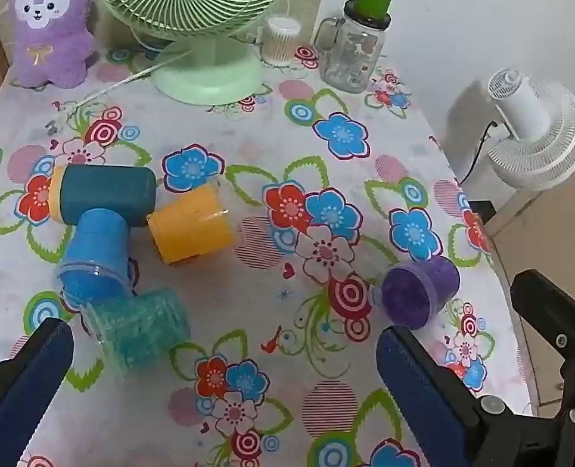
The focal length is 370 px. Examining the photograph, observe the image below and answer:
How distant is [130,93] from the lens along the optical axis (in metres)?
0.470

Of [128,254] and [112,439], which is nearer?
[112,439]

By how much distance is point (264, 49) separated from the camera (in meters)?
0.552

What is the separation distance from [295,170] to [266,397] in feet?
0.894

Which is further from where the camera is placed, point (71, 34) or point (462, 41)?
point (462, 41)

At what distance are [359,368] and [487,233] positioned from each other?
1.418 meters

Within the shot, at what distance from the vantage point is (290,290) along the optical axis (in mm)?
378

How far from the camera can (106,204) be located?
1.071 feet

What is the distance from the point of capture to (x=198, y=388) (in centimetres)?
31.1

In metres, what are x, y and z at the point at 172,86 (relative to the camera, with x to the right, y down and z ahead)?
(-0.160, -0.212, 0.476)

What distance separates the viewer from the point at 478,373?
1.237ft

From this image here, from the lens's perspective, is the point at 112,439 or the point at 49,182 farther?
the point at 49,182

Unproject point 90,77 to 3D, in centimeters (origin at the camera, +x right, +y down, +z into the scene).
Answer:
(-29.9, -24.4, 47.2)

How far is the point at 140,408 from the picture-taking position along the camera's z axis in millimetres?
287

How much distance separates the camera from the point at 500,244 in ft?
4.682

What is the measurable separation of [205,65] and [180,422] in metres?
0.470

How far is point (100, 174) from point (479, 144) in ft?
2.615

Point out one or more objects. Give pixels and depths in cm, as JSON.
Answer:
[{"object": "teal beaded cup", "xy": [142, 329], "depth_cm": 26.9}]
